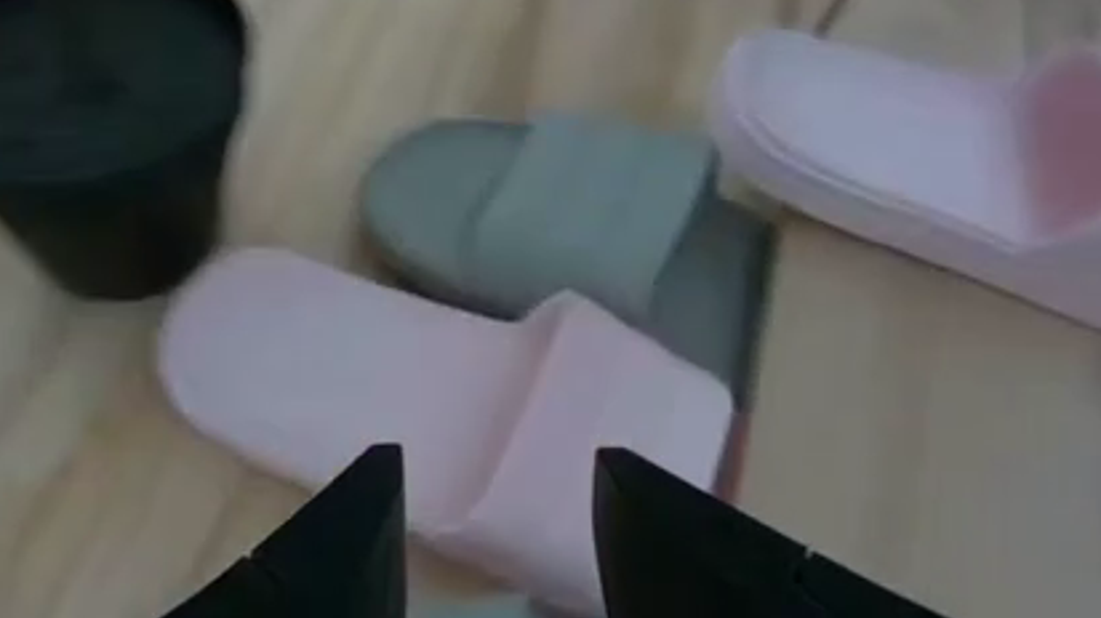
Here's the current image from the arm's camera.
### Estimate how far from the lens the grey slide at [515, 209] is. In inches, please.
13.2 inches.

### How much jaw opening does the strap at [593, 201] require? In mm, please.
72 millimeters.

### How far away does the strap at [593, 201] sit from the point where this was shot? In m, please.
0.332 meters.

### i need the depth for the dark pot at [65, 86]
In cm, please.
29.6 centimeters.

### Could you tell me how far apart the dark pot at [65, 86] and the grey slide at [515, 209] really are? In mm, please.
168 millimeters.

